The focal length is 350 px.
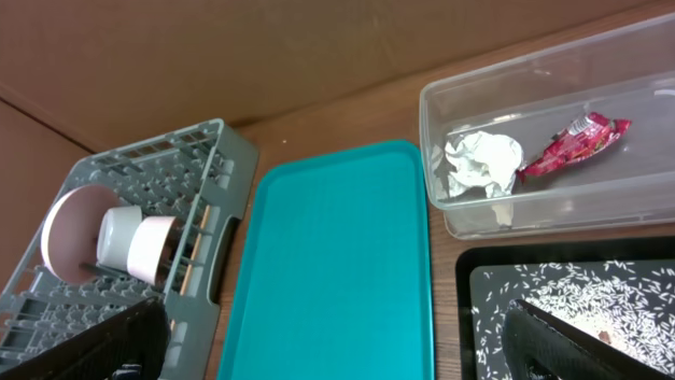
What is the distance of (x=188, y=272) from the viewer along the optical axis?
532 mm

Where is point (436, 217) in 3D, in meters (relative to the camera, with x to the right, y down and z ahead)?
(0.134, 0.038, 0.474)

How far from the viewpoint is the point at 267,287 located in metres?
0.540

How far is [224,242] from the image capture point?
601 mm

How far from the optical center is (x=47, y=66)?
0.665m

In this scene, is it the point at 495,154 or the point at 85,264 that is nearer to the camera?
the point at 495,154

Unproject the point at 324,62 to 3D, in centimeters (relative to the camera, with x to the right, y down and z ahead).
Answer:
(-2.3, -22.5, 61.8)

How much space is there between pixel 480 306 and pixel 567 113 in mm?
279

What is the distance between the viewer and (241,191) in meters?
0.649

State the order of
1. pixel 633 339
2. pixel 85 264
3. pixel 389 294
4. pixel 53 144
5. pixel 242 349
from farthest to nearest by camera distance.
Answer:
pixel 53 144 → pixel 85 264 → pixel 242 349 → pixel 389 294 → pixel 633 339

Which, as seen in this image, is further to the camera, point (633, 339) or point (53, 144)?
point (53, 144)

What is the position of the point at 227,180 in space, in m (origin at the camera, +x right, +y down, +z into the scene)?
(-0.196, -0.017, 0.623)

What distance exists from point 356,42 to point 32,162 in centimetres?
85.5

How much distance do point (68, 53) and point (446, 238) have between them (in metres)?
0.735

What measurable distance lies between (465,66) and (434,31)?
82 millimetres

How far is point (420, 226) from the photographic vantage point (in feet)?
1.564

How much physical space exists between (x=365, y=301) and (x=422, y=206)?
5.95 inches

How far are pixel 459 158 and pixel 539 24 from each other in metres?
0.267

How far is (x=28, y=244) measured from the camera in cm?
81.3

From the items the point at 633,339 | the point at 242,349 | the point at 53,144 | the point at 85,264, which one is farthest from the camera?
the point at 53,144

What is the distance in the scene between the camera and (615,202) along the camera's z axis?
345 millimetres

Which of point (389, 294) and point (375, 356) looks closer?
point (375, 356)

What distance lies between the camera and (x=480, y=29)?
0.549 m
